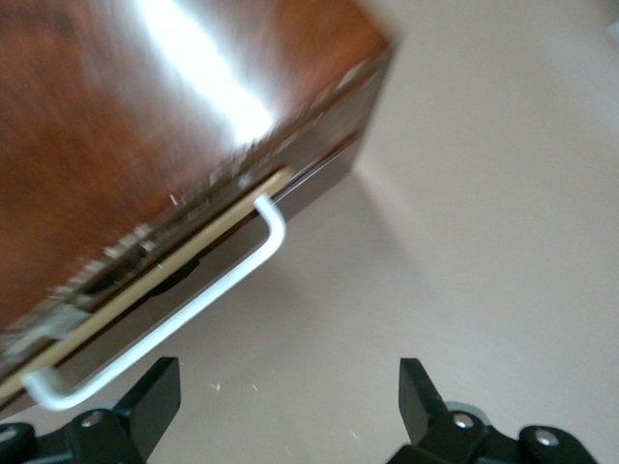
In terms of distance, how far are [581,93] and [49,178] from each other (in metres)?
0.472

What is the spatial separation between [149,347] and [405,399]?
14.6 cm

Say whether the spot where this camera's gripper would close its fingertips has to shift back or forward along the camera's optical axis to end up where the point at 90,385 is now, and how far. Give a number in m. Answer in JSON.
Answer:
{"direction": "forward", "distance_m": 0.041}

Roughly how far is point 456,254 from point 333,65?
0.259 metres

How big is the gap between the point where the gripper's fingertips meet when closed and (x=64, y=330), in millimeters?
116

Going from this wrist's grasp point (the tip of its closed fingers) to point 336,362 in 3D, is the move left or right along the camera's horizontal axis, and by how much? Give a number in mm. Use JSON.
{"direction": "right", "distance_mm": 33}

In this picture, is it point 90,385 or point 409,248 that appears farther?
point 409,248

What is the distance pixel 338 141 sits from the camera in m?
0.248

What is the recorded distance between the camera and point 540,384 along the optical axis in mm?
354

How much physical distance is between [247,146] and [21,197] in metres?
0.099

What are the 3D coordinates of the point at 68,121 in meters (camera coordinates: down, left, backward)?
(-0.050, 0.107, -0.163)

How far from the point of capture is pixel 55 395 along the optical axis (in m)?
0.196

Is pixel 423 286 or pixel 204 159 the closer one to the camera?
pixel 204 159

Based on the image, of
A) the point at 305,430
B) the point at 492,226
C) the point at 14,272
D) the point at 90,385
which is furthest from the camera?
the point at 492,226

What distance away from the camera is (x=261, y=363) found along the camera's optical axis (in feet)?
1.168

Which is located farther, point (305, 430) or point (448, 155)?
point (448, 155)

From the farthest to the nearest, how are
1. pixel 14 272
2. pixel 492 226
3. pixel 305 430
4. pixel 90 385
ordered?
pixel 492 226 → pixel 305 430 → pixel 90 385 → pixel 14 272

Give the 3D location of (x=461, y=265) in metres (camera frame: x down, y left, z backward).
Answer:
(0.029, -0.147, -0.367)

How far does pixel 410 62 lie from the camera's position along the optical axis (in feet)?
1.284

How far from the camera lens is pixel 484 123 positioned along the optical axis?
384 millimetres

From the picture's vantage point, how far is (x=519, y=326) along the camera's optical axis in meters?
0.360

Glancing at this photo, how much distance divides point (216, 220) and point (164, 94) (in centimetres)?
6.8

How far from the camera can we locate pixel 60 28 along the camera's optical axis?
0.548ft

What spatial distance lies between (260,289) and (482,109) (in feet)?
0.956

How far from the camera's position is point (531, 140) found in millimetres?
382

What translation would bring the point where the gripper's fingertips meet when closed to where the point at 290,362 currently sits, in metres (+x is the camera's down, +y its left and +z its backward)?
(0.058, 0.011, -0.192)

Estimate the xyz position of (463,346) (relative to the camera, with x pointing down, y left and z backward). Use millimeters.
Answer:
(106, -145, -358)
